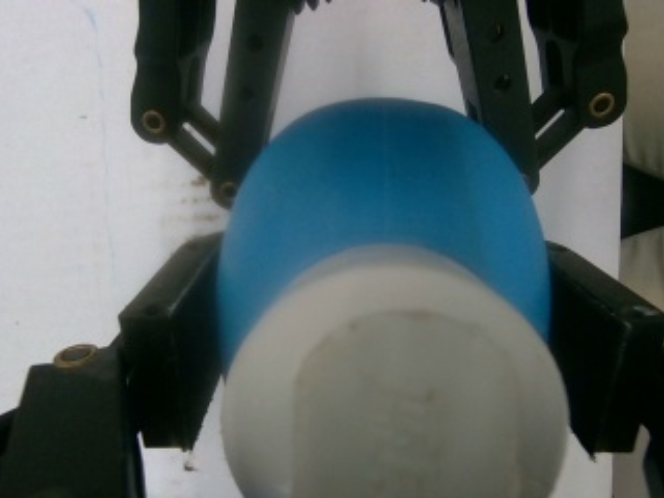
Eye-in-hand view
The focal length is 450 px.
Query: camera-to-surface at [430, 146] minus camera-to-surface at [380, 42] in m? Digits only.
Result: -0.178
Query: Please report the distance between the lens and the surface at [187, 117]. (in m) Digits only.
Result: 0.103
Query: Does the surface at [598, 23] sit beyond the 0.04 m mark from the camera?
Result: yes
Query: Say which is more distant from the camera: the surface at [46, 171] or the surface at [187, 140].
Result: surface at [46, 171]
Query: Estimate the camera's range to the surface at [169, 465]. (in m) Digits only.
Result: 0.284
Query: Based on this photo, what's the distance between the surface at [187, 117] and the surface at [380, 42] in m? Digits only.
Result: 0.185
